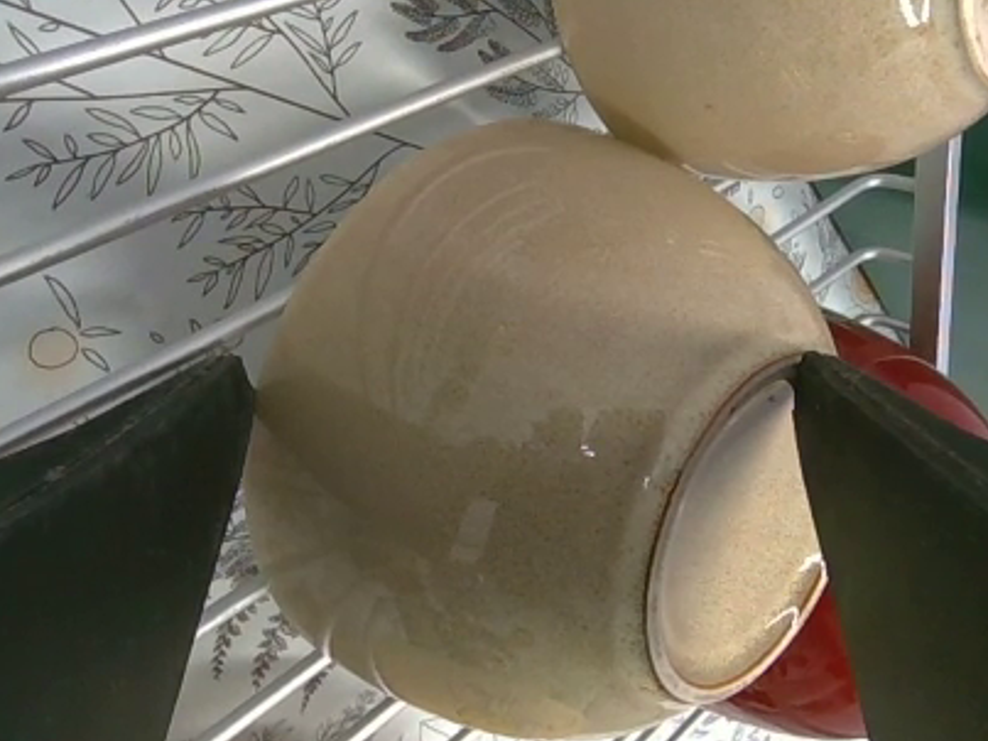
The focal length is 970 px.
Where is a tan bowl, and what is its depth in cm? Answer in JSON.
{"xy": [523, 489], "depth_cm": 12.9}
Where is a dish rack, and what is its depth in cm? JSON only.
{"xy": [932, 236], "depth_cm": 26.9}
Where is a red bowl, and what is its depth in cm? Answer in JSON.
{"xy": [807, 698], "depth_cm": 22.4}
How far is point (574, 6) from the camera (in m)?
0.169
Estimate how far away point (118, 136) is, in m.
0.173
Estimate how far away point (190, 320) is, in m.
0.191
